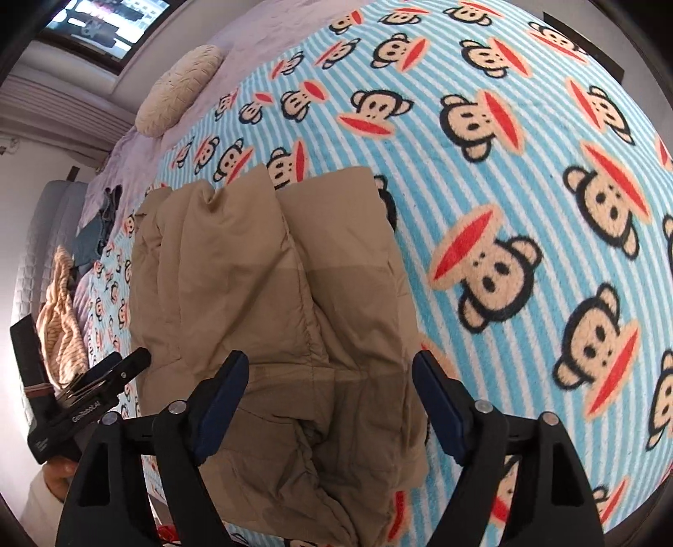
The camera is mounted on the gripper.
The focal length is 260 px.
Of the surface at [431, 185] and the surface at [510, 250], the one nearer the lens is the surface at [510, 250].
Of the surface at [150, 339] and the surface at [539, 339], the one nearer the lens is the surface at [539, 339].
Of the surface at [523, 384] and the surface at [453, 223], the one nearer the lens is the surface at [523, 384].
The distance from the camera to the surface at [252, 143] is 318 mm.
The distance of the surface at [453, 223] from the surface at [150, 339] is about 272 mm.
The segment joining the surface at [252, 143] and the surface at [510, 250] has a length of 342 mm.
